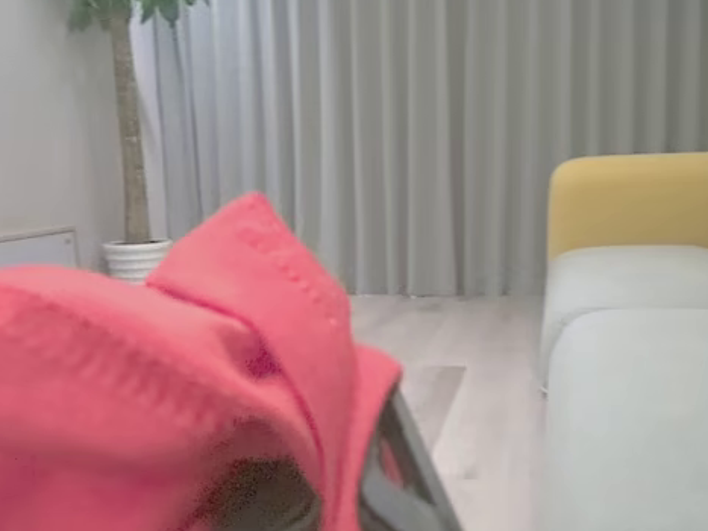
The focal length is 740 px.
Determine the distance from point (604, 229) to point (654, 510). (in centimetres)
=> ~229.9 centimetres
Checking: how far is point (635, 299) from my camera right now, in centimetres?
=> I'd say 168.1 centimetres.
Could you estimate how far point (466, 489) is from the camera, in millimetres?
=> 1539 millimetres or so.
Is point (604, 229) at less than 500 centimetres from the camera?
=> yes
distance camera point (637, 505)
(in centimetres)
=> About 68.1 centimetres.
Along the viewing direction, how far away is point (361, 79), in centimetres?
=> Point (361, 79) sits about 396.1 centimetres away.
